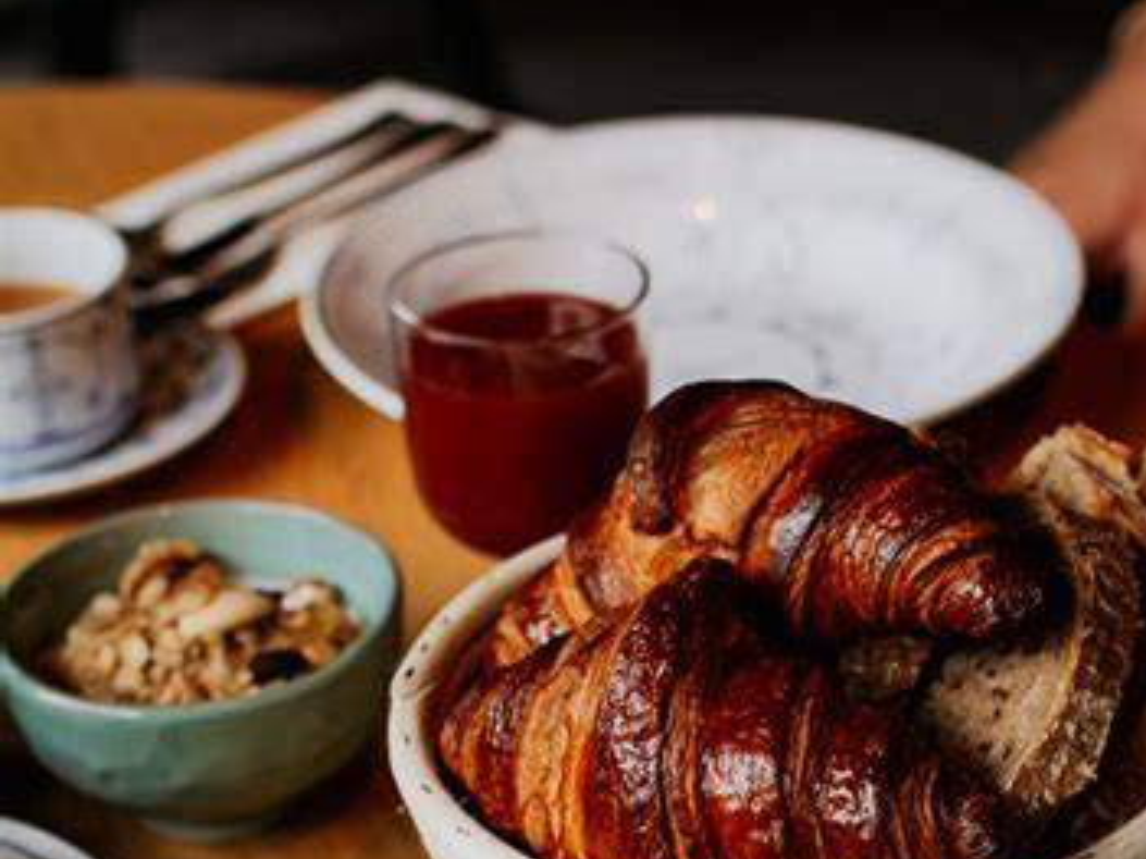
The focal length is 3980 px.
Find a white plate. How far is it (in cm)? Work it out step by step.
Pixel: (752, 253)
Opposite edges: (347, 233), (1079, 272)
Apparent size = sqrt((1079 - 347)**2 + (272 - 233)**2) = 733 px
Real size ~ 24.0 cm
Depth = focal length * real size / apparent size = 3980 * 24.0 / 733 = 130.3 cm
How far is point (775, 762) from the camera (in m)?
0.91
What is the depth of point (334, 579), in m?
1.12
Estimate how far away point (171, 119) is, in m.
1.50
